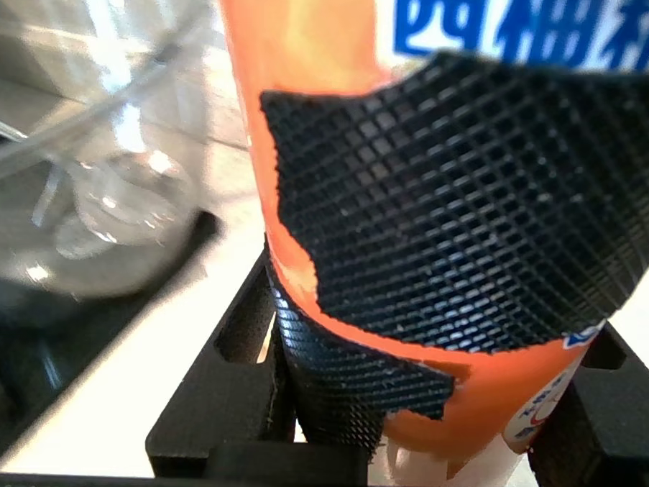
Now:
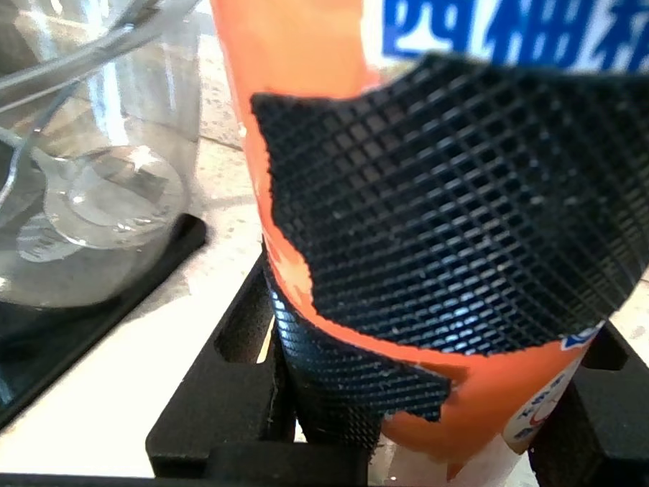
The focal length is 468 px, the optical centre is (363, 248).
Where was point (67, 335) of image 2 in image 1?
[102, 321]
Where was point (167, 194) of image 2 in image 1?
[182, 193]
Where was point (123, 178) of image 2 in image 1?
[145, 181]
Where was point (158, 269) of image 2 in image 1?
[179, 259]
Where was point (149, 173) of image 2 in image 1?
[166, 176]
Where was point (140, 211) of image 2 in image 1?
[161, 210]
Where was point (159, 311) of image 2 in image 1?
[182, 296]
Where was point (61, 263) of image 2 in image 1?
[94, 259]
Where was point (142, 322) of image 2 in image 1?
[168, 307]
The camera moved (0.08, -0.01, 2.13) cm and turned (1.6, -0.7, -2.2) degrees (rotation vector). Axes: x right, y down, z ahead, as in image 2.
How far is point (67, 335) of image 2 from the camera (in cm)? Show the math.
In image 1: (102, 321)
Lens distortion: small
With the camera's turn undone = (102, 321) rotated by (-1.6, 0.7, 2.2) degrees = (105, 324)
Parallax in x = 105 - 67 = 38 px
Pixels from centre = 105 - 363 = -258 px
Depth = (focal length · move right - pixels from centre · move ahead) / parallax = (468 · 0.08 - (-258) · 2.13) / 38 = (37.44 - (-549.54)) / 38 = 586.98 / 38 = 15.4 cm
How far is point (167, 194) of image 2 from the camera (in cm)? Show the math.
In image 1: (182, 193)
Lens distortion: small
With the camera's turn undone = (182, 193) rotated by (-1.6, 0.7, 2.2) degrees = (191, 200)
Parallax in x = 191 - 167 = 24 px
Pixels from centre = 191 - 363 = -172 px
Depth = (focal length · move right - pixels from centre · move ahead) / parallax = (468 · 0.08 - (-172) · 2.13) / 24 = (37.44 - (-366.36)) / 24 = 403.8 / 24 = 16.8 cm
